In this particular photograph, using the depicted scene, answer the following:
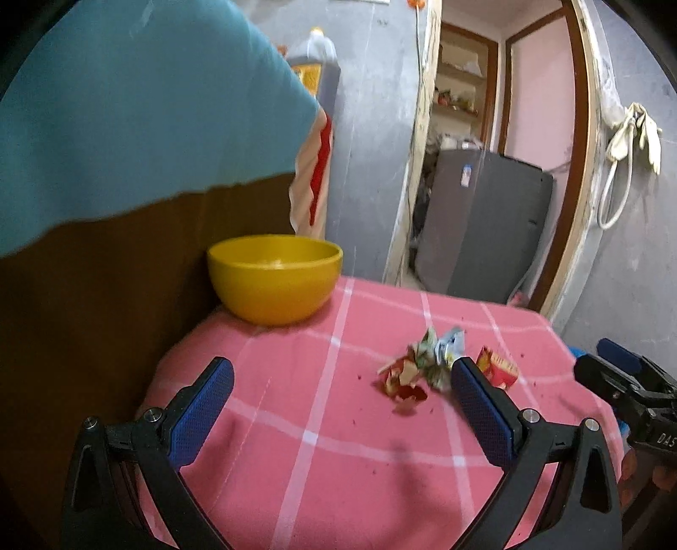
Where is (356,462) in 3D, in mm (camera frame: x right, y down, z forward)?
(10, 111, 135)

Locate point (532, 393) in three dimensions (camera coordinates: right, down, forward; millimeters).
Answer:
(203, 114, 201)

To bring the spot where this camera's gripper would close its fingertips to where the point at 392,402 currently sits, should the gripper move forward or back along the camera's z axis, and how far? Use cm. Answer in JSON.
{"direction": "forward", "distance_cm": 5.6}

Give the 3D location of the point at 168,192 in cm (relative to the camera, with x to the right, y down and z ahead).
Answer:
(-8.9, -4.8, 10.7)

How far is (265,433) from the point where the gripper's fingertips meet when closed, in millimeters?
73

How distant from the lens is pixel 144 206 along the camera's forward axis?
0.092 meters

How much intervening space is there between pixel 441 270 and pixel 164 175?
1.325 meters

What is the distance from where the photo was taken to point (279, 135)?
0.758 ft

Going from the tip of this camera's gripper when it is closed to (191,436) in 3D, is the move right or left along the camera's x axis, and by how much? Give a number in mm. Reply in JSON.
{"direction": "left", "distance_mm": 49}

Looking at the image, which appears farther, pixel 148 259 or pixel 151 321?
pixel 151 321

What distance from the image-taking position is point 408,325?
292 mm

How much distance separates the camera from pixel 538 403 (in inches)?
7.34

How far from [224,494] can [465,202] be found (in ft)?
4.103

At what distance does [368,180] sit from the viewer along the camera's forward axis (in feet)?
2.144

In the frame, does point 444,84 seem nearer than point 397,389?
No

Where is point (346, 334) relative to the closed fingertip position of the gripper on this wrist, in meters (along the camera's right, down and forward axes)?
(0.007, 0.014, 0.122)

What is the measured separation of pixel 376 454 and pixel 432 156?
1665mm

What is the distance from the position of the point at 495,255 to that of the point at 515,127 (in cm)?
106.2

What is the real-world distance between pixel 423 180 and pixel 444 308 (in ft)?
4.591

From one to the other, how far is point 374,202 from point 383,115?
24.5 cm

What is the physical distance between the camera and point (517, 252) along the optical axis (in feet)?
3.555

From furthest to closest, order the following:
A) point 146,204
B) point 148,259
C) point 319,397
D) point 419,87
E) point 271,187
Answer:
1. point 419,87
2. point 271,187
3. point 319,397
4. point 148,259
5. point 146,204

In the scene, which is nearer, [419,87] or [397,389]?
[397,389]

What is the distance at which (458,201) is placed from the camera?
3.651 ft

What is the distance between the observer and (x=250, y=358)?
18.6cm

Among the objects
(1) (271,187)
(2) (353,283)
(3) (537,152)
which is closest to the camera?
(1) (271,187)

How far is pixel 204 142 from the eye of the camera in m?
0.114
